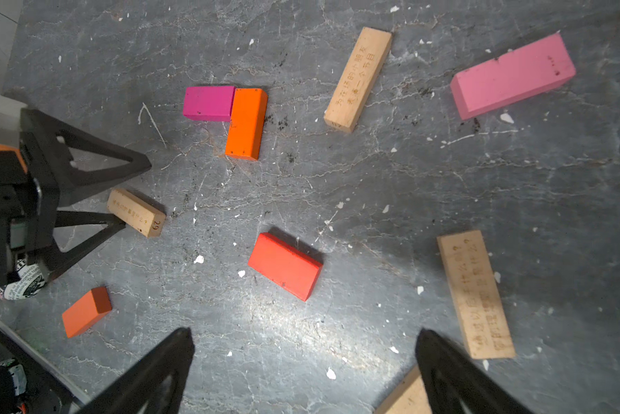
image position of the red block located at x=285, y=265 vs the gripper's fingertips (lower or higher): higher
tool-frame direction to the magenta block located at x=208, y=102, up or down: up
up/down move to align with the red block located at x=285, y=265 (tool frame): 4.0 cm down
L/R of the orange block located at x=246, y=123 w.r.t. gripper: left
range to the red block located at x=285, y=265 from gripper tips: 10.2 cm
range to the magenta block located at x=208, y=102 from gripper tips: 22.4 cm
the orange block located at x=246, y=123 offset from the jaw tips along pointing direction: 16.3 cm
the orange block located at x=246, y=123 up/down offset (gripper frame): 5.6 cm up
